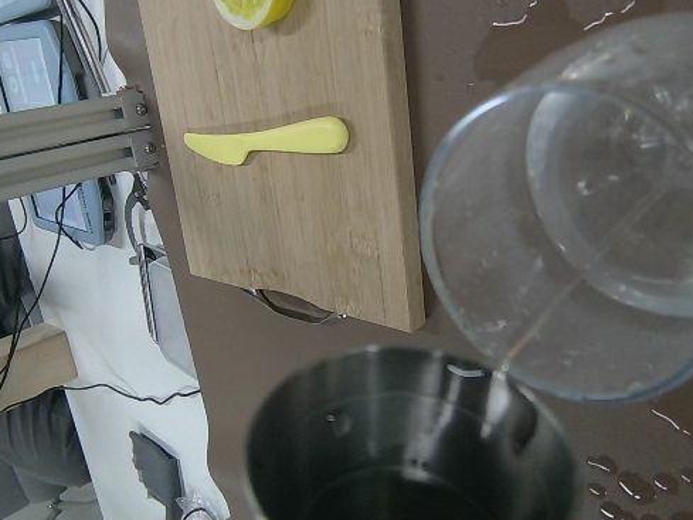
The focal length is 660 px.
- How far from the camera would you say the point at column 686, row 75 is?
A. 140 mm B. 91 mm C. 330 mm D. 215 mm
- A.
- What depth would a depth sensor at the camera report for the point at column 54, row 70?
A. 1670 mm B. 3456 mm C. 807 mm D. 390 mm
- C.
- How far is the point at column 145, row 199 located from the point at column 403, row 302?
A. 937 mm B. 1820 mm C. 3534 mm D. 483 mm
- D.
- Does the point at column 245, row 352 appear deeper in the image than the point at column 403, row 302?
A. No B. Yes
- B.
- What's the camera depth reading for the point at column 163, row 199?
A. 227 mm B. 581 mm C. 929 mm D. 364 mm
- B.
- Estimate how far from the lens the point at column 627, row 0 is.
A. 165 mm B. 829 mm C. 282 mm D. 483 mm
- C.
